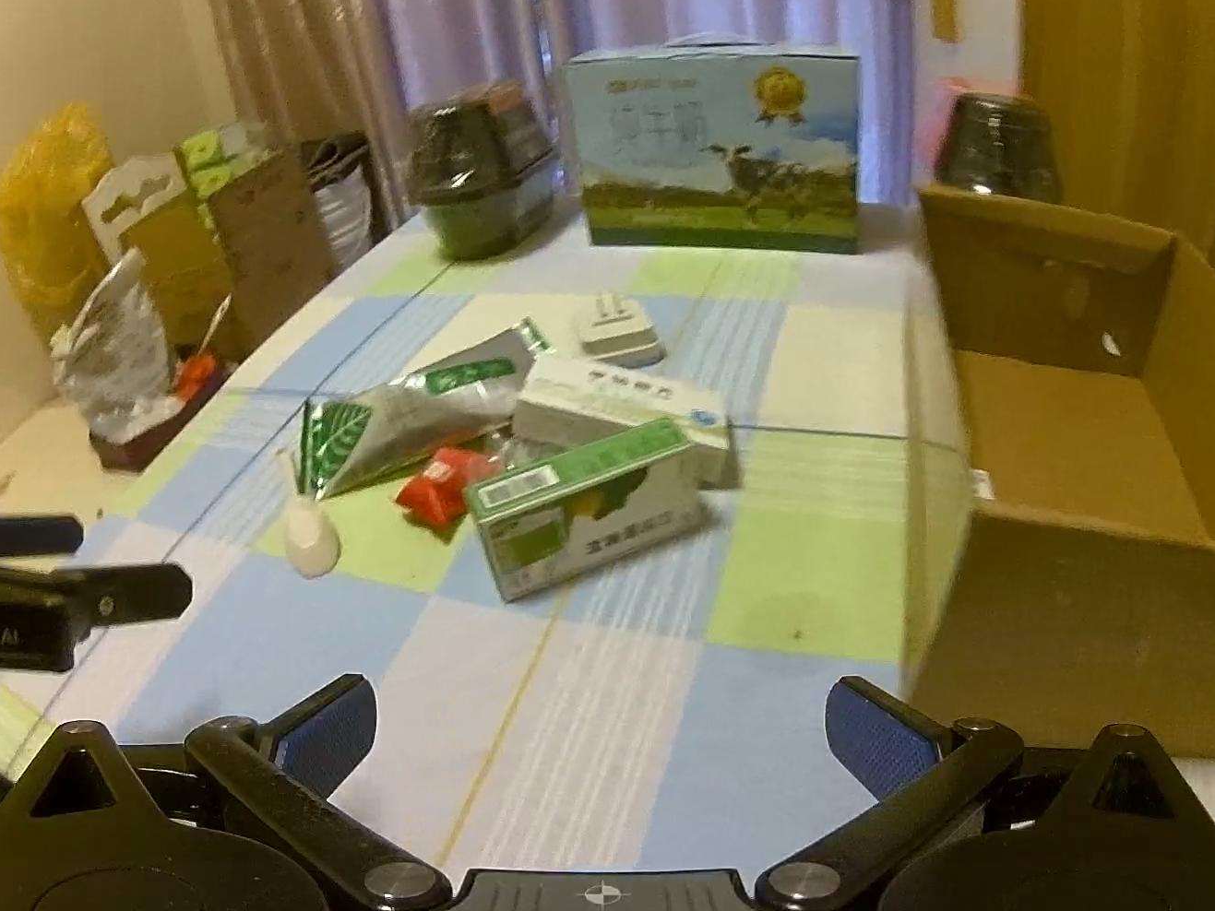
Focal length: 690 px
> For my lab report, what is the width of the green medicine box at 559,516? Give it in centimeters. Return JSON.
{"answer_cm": 6.2}
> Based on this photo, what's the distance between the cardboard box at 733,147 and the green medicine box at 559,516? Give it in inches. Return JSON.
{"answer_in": 17.0}
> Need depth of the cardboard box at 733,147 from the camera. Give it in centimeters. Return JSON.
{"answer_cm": 55.8}
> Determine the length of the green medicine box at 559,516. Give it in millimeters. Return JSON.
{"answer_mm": 113}
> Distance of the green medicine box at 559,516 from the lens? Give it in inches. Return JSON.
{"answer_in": 13.0}
